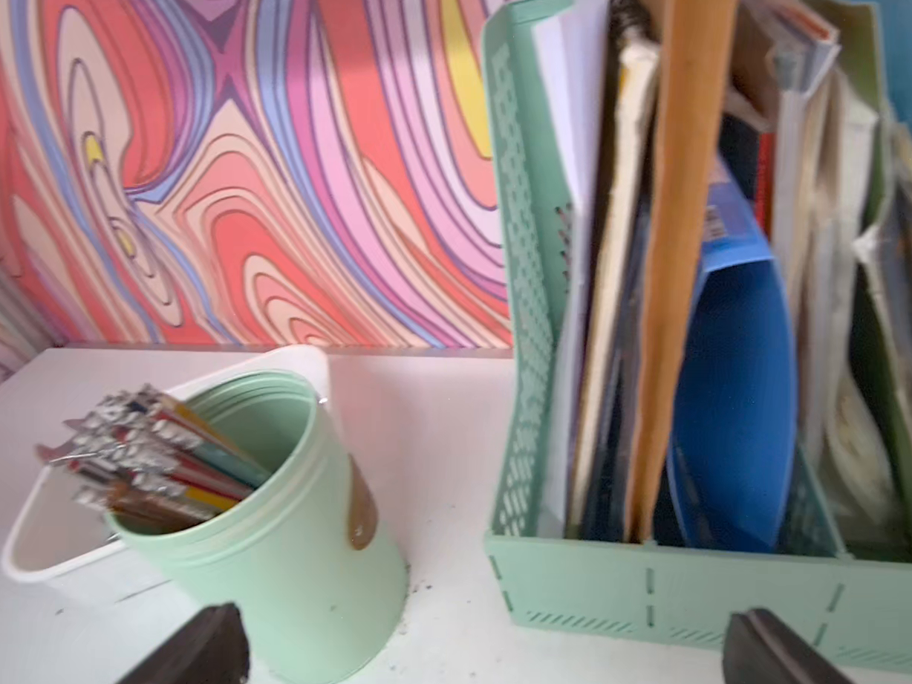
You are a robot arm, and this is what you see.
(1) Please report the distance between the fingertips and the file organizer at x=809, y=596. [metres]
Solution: roughly 0.20 m
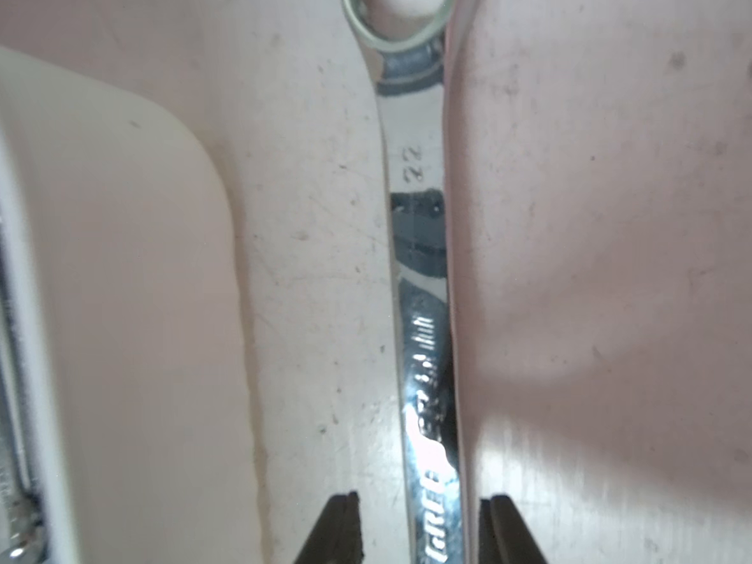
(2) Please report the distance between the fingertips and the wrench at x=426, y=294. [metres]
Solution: roughly 0.05 m
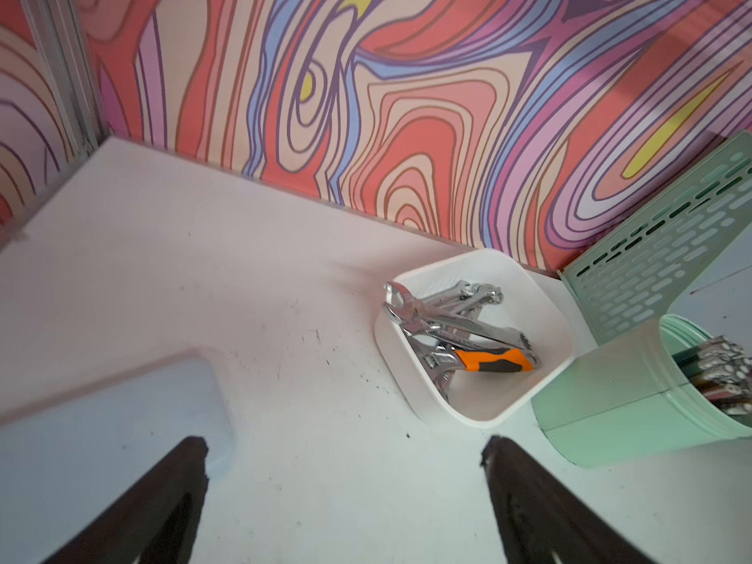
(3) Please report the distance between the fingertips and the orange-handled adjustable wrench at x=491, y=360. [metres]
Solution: roughly 0.33 m
